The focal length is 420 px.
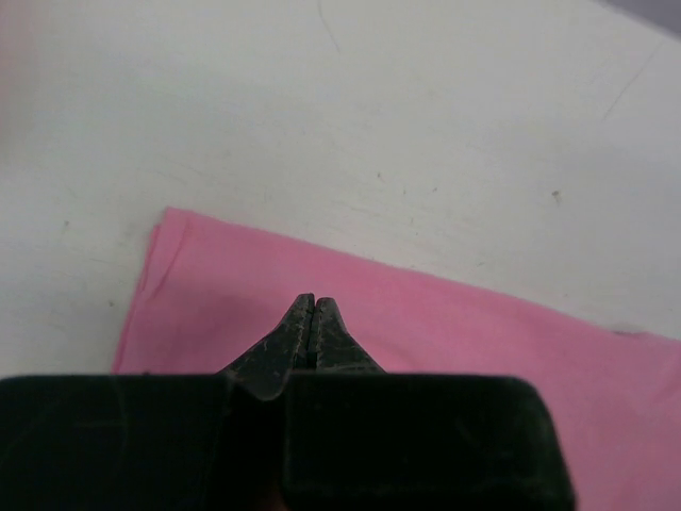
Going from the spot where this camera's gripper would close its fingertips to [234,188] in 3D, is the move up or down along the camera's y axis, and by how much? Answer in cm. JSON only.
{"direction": "up", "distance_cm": 5.9}

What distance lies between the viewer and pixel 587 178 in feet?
1.009

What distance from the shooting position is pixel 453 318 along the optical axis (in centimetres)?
26.4

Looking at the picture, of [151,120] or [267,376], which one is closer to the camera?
[267,376]

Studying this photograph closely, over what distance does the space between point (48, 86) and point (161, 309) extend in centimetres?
14.7

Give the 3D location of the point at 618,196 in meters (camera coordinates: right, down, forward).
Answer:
(0.215, -0.047, 0.310)

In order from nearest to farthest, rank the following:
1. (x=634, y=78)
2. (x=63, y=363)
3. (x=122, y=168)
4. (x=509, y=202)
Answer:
1. (x=63, y=363)
2. (x=122, y=168)
3. (x=509, y=202)
4. (x=634, y=78)

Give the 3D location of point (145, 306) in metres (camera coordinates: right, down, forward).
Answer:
(-0.103, 0.026, 0.229)

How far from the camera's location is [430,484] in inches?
1.18

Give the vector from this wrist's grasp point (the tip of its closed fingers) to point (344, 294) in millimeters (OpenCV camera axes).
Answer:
(12, 4, 104)

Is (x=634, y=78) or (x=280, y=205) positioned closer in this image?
(x=280, y=205)

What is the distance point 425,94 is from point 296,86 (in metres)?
0.091

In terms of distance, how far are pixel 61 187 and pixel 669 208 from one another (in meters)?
0.421

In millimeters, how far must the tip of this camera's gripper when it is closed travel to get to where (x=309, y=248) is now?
107

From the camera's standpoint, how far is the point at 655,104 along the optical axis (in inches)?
13.20

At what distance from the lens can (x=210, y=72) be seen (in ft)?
0.861

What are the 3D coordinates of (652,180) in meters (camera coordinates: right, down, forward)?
(0.248, -0.061, 0.320)

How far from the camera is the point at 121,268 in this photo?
0.757ft

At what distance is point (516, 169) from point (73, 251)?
0.287 meters

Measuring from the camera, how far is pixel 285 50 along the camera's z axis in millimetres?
276

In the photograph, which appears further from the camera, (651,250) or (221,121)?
(651,250)

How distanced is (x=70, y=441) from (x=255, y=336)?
0.210 meters

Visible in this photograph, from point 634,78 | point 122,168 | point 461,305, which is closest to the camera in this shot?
point 122,168

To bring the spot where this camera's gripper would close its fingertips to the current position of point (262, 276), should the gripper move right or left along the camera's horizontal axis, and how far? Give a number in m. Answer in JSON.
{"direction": "left", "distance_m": 0.036}

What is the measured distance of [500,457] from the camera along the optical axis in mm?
31

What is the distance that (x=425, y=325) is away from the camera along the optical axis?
0.260 metres

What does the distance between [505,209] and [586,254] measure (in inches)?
2.71
